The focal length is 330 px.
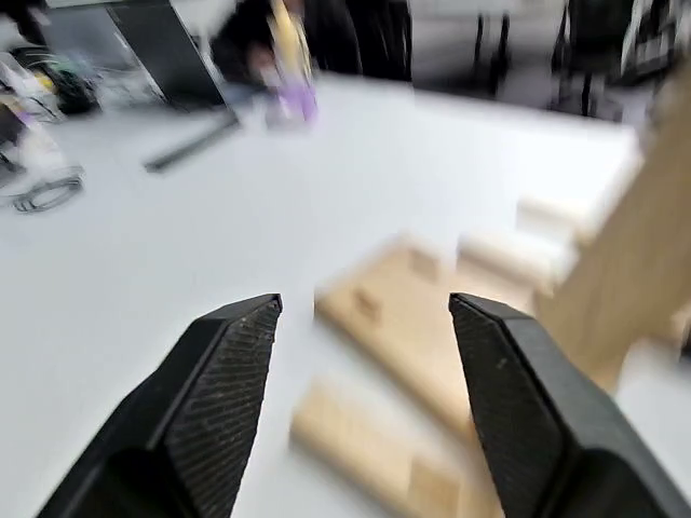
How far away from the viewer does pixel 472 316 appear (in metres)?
0.08

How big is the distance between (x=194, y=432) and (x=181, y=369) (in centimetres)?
1.1

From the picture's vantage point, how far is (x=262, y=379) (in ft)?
0.29

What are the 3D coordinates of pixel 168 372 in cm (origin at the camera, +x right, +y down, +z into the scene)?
(-3.4, 1.7, 6.0)

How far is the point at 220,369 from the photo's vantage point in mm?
66

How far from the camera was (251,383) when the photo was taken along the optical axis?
8.1 cm

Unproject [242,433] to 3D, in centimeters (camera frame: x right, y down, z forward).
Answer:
(-2.6, 3.5, 7.5)

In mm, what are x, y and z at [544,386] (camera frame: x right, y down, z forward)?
(32, 18, 56)

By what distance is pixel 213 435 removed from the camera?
62 mm

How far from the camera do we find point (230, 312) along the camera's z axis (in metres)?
0.08

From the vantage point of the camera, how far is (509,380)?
0.06 metres

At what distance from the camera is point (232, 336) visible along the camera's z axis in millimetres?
71

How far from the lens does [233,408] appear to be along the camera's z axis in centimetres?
7.1

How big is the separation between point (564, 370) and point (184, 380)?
6.9 centimetres
